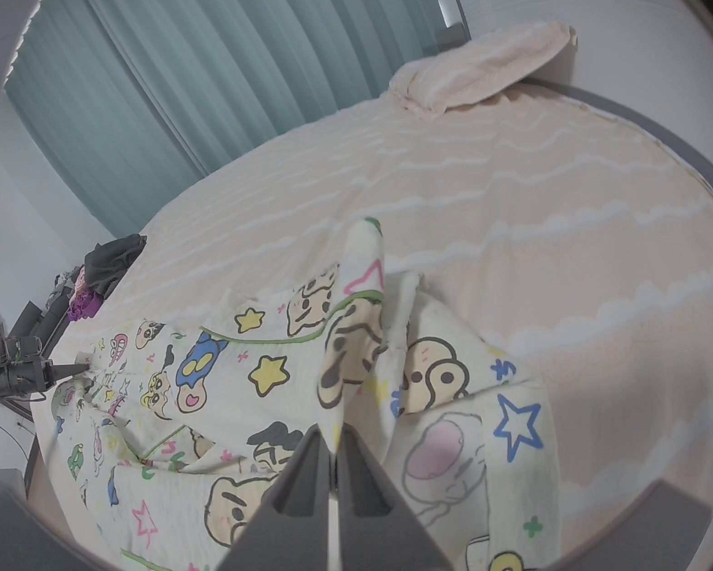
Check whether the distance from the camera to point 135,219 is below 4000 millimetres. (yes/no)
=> Yes
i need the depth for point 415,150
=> 303 millimetres
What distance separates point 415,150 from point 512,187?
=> 163 millimetres
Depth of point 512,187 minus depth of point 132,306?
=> -130 millimetres
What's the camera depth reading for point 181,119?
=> 1093 millimetres
